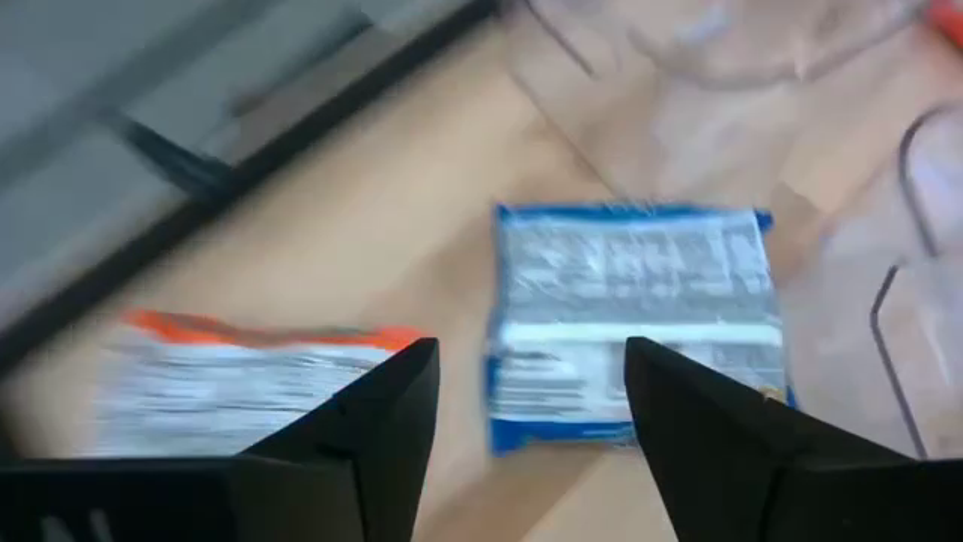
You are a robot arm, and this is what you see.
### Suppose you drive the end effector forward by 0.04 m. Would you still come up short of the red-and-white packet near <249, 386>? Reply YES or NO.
YES

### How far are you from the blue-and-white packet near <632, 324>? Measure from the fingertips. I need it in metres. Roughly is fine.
0.11

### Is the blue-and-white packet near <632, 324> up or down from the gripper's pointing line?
down

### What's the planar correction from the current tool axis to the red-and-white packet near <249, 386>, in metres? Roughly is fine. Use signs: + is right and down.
[-0.11, 0.06]

